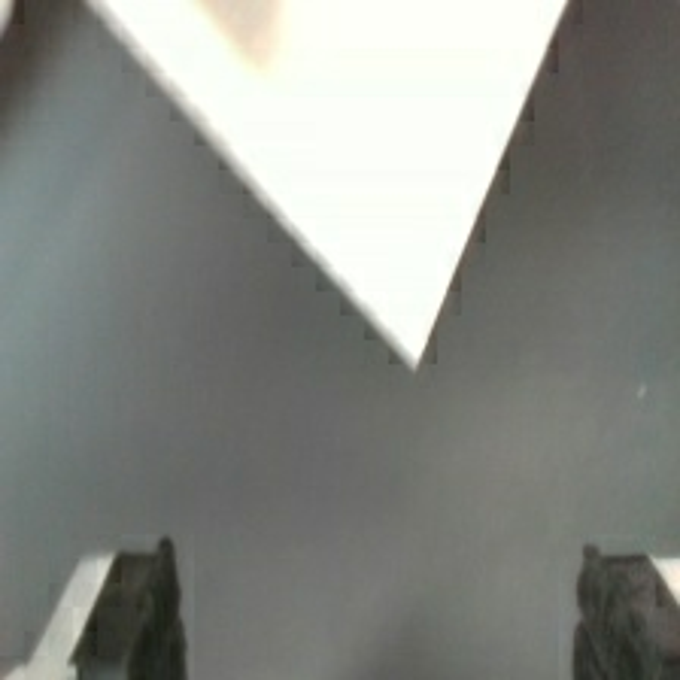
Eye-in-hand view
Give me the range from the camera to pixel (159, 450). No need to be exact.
It's roughly 7 inches from the lens.
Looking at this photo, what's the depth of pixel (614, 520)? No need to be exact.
7 inches.
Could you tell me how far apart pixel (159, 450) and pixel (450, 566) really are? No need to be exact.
Close to 4 inches.
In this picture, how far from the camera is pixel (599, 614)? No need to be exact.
Approximately 3 inches.
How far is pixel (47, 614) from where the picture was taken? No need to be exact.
Around 7 inches.
